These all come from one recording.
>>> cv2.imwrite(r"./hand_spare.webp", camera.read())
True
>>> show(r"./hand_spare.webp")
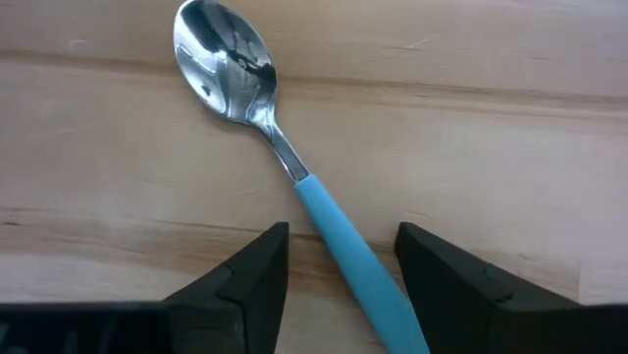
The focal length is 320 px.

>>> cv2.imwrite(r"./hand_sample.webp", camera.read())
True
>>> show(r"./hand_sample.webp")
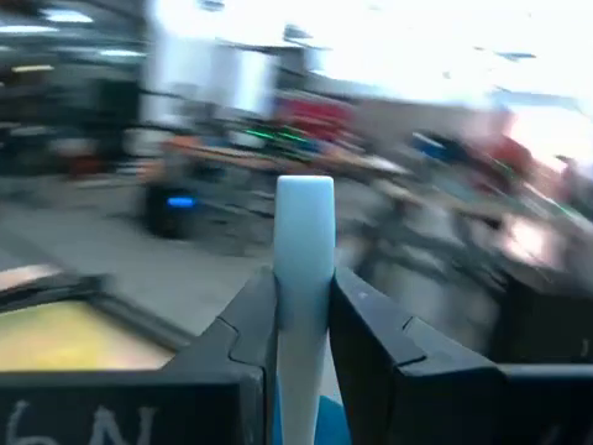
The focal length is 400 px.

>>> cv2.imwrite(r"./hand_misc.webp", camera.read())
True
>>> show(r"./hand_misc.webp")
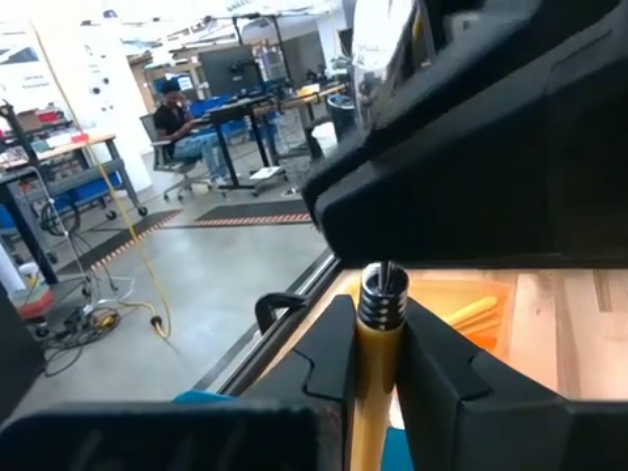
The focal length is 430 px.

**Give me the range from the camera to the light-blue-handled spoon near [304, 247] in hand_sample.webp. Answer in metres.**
0.100

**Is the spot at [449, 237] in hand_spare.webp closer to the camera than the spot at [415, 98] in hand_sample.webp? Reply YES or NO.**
YES.

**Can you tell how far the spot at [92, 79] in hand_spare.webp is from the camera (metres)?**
0.112

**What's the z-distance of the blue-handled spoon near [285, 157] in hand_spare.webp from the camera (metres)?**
0.108

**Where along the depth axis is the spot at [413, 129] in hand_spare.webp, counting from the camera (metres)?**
0.110

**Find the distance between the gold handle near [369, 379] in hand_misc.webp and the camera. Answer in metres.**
0.092

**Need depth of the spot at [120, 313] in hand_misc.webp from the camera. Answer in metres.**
2.778

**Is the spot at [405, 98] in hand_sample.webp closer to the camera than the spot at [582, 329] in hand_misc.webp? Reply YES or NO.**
NO.

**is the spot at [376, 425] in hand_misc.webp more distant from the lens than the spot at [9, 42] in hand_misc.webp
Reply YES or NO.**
NO.

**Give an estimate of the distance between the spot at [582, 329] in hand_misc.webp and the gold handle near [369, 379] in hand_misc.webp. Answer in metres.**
0.445

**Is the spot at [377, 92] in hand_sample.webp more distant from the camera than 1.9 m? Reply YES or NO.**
YES.

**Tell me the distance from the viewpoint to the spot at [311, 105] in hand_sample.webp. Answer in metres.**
4.234

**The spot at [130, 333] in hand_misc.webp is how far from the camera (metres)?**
2.514

